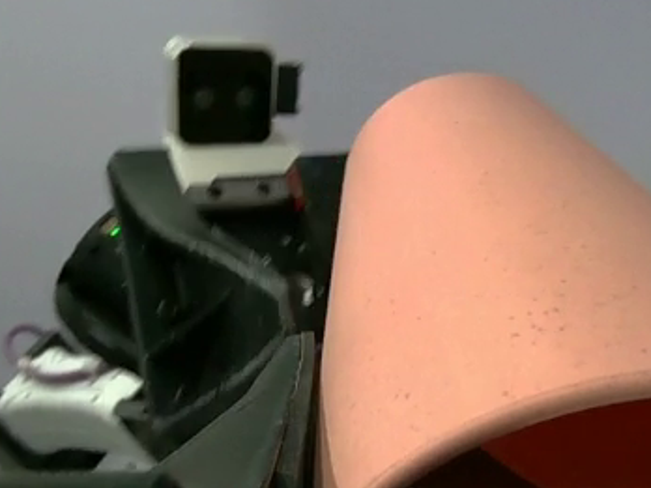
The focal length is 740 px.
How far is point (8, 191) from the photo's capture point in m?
0.770

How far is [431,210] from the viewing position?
122 millimetres

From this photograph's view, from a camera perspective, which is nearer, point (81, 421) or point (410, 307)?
point (410, 307)

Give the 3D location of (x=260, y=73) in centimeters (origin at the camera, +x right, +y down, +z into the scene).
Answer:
(-2.6, -7.0, 30.4)

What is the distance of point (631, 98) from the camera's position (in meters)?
0.818

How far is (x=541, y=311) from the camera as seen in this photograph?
0.087m

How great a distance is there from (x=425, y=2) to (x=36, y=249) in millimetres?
486

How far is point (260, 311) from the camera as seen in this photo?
18.2 cm

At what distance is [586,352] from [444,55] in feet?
2.463

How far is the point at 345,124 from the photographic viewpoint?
0.793 metres

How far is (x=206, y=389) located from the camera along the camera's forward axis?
21.5 centimetres

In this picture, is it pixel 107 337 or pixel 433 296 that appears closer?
pixel 433 296

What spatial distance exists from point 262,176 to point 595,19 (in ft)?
2.111

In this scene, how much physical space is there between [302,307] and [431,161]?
5.52 inches

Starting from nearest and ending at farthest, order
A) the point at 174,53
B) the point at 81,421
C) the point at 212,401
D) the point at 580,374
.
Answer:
the point at 580,374, the point at 212,401, the point at 174,53, the point at 81,421

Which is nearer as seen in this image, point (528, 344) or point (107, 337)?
point (528, 344)

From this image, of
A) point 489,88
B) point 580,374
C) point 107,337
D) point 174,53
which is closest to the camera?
point 580,374

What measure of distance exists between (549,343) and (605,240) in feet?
0.082

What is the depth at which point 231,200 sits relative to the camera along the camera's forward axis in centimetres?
27.9

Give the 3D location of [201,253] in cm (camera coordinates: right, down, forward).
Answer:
(-3.6, 0.3, 21.2)

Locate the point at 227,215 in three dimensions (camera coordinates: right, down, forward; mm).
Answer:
(-38, -11, 285)

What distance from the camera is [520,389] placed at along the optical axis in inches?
3.04

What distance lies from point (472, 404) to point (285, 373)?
52 millimetres
